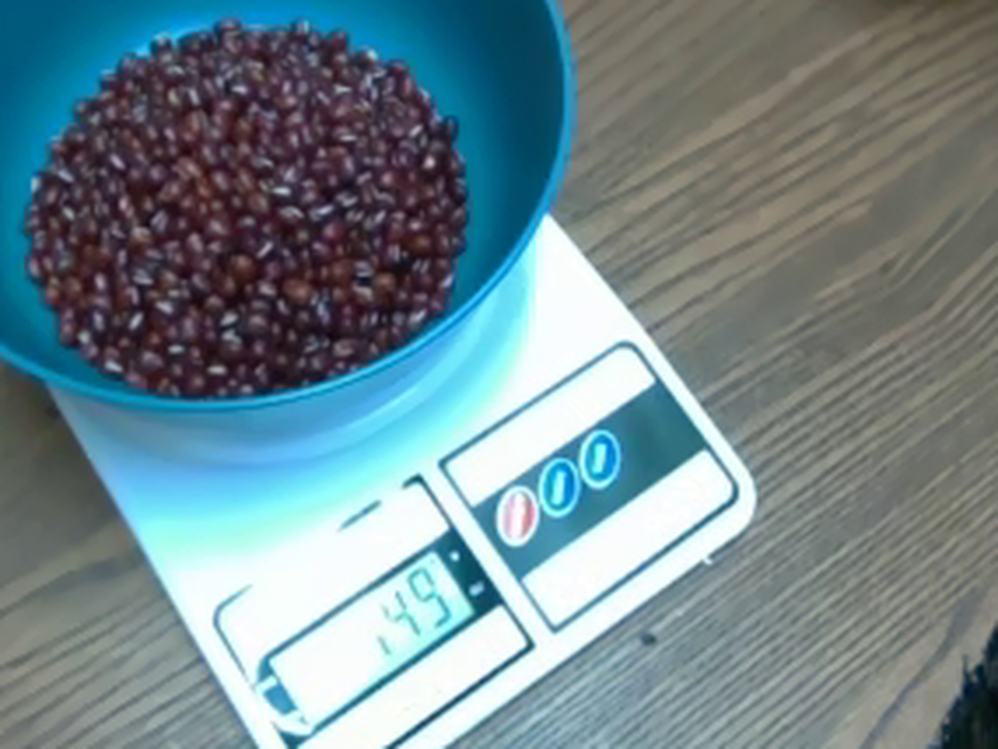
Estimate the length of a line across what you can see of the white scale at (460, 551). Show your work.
Actual span: about 15.2 cm
Edges: (184, 618), (649, 339)
Span in pixels = sqrt((649 - 184)^2 + (618 - 339)^2) = 542 px
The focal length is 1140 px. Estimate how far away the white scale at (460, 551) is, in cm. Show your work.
Distance = focal length * actual span / span in pixels = 1140 * 15.2 / 542 = 32.0 cm
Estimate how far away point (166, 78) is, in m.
0.330
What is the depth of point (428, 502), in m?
0.313
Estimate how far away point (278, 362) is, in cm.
29.6
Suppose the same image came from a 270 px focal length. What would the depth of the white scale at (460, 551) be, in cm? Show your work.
Distance = focal length * actual span / span in pixels = 270 * 15.2 / 542 = 7.6 cm
